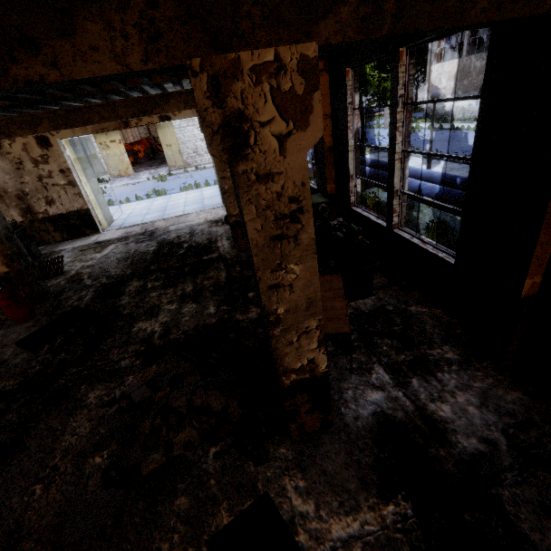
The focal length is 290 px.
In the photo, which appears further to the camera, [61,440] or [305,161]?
[61,440]

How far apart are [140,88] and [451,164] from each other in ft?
47.1

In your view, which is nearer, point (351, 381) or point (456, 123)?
point (351, 381)

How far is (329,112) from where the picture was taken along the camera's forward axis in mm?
7564

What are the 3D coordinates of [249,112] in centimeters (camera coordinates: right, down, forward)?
(-17, -108, 190)

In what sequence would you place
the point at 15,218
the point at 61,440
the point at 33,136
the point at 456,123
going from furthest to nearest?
the point at 456,123
the point at 15,218
the point at 33,136
the point at 61,440

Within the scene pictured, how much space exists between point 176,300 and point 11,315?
13.0 ft

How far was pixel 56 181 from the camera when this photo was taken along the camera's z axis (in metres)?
11.8

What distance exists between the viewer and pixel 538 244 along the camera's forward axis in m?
3.10

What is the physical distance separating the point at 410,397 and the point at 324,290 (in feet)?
6.56

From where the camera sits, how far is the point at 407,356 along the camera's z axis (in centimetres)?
448

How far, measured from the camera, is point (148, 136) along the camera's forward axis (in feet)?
240

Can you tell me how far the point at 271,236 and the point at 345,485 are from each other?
9.23 feet

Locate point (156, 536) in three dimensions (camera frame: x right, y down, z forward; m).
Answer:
(-1.22, 2.67, 3.05)

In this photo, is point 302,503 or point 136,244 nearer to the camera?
point 302,503

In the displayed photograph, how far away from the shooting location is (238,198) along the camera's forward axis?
2267mm

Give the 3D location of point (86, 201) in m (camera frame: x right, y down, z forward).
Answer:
(-7.98, -3.14, 12.34)

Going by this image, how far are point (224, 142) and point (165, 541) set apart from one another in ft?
12.5

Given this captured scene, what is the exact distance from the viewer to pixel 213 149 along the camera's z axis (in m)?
1.95

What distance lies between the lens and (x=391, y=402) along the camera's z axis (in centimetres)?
387

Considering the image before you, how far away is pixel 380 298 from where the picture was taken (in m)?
5.84

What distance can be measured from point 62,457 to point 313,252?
439cm

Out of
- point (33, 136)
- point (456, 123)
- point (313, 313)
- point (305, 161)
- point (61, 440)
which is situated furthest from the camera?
point (456, 123)
